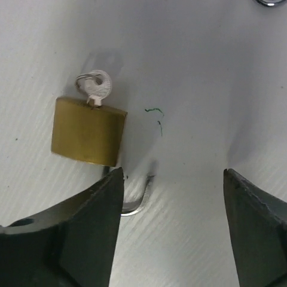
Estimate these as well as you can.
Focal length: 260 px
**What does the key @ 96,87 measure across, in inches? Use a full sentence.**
A grasp on the key @ 96,87 requires a jaw opening of about 0.6 in.

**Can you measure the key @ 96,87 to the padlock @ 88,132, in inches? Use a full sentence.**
The distance of the key @ 96,87 from the padlock @ 88,132 is about 1.0 in.

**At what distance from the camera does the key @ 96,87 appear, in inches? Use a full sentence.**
The range from the camera to the key @ 96,87 is 5.5 in.

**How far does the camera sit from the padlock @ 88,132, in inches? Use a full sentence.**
From the lens, the padlock @ 88,132 is about 5.3 in away.

